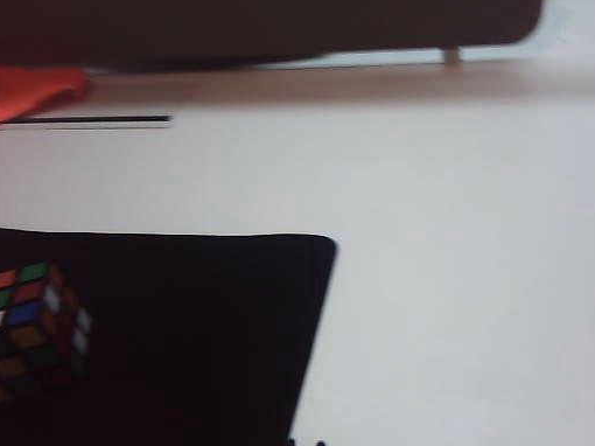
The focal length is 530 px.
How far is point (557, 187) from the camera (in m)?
0.44
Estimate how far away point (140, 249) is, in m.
0.43
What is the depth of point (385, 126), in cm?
54.8
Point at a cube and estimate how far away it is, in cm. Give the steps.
Position in the image: (33, 323)
Edge pixels: (35, 264), (35, 394)
Apparent size = 394 - 264 = 130 px
Actual size: about 7.9 cm
Distance = focal length * actual size / apparent size = 530 * 7.9 / 130 = 32.2 cm
